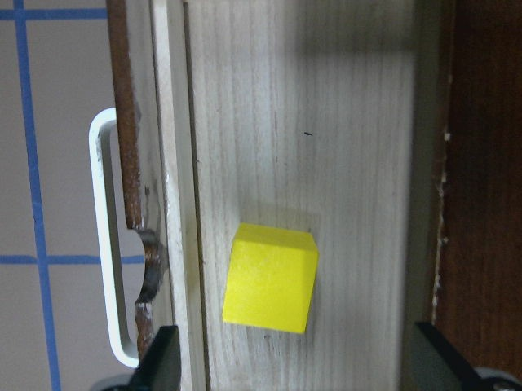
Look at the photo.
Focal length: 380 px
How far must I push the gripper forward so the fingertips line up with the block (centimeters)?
5.1 centimetres

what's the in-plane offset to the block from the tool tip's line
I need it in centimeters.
0.7 centimetres to the left, then 1.2 centimetres up

